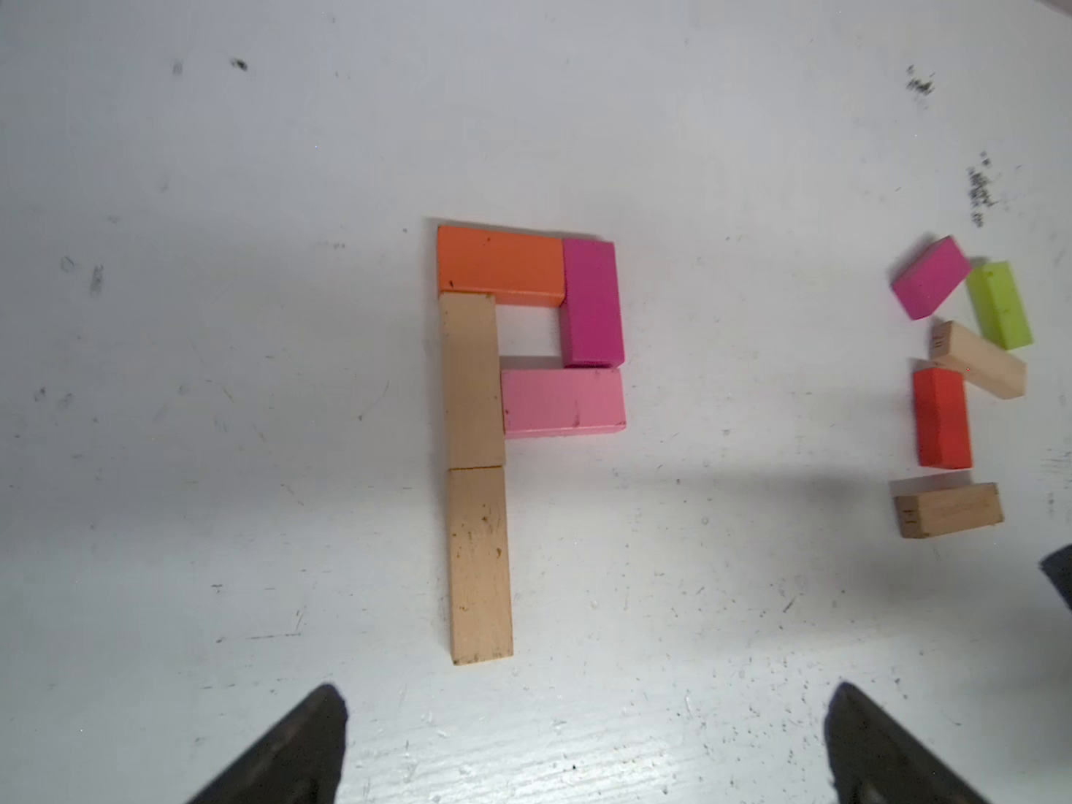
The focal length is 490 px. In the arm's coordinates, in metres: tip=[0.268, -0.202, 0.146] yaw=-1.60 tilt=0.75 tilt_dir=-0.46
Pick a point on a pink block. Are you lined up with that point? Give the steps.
Pink block: at (561, 402)
Spot straight below the gripper: (477, 615)
Offset right in the picture ~ 0.035 m
Offset up in the picture ~ 0.088 m
Picture right, in the arm's axes = (cos(yaw), sin(yaw)) = (cos(-1.60), sin(-1.60)) = (-0.029, -1.000)
Picture up, in the arm's axes = (-sin(yaw), cos(yaw)) = (1.000, -0.029)
Move = offset right * picture right + offset up * picture up = 0.035 * (-0.029, -1.000) + 0.088 * (1.000, -0.029) = (0.087, -0.038) m
Target = tip + move = (0.268, -0.202) + (0.087, -0.038) = (0.355, -0.240) m
Distance to move = sqrt(0.087**2 + (-0.038)**2) = 0.095 m
Lined up (within 0.02 m)? 0.095 >= 0.02, so no
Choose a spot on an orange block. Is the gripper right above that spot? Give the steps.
Orange block: at (500, 261)
Spot straight below the gripper: (477, 615)
Offset right in the picture ~ 0.004 m
Offset up in the picture ~ 0.149 m
Picture right, in the arm's axes = (cos(yaw), sin(yaw)) = (cos(-1.60), sin(-1.60)) = (-0.029, -1.000)
Picture up, in the arm's axes = (-sin(yaw), cos(yaw)) = (1.000, -0.029)
Move = offset right * picture right + offset up * picture up = 0.004 * (-0.029, -1.000) + 0.149 * (1.000, -0.029) = (0.149, -0.008) m
Target = tip + move = (0.268, -0.202) + (0.149, -0.008) = (0.417, -0.210) m
Distance to move = sqrt(0.149**2 + (-0.008)**2) = 0.149 m
Lined up (within 0.02 m)? 0.149 >= 0.02, so no
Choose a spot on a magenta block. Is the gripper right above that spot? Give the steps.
Magenta block: at (592, 303)
Spot straight below the gripper: (477, 615)
Offset right in the picture ~ 0.050 m
Offset up in the picture ~ 0.137 m
Picture right, in the arm's axes = (cos(yaw), sin(yaw)) = (cos(-1.60), sin(-1.60)) = (-0.029, -1.000)
Picture up, in the arm's axes = (-sin(yaw), cos(yaw)) = (1.000, -0.029)
Move = offset right * picture right + offset up * picture up = 0.050 * (-0.029, -1.000) + 0.137 * (1.000, -0.029) = (0.136, -0.054) m
Target = tip + move = (0.268, -0.202) + (0.136, -0.054) = (0.404, -0.256) m
Distance to move = sqrt(0.136**2 + (-0.054)**2) = 0.146 m
Lined up (within 0.02 m)? 0.146 >= 0.02, so no
